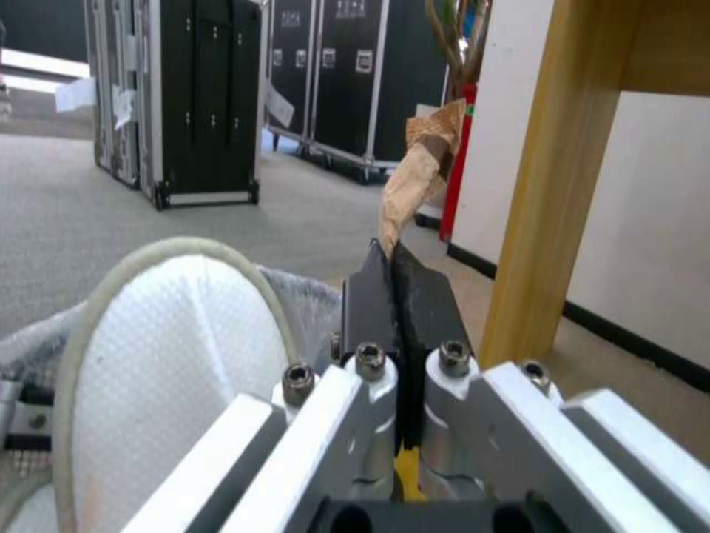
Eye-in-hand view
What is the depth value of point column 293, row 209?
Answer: approximately 178.0 centimetres
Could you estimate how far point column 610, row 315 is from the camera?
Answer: approximately 113.7 centimetres
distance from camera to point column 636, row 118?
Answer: approximately 105.2 centimetres
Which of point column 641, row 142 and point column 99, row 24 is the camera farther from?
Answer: point column 99, row 24
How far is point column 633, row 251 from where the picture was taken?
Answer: approximately 108.1 centimetres
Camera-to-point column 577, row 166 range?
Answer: approximately 80.3 centimetres
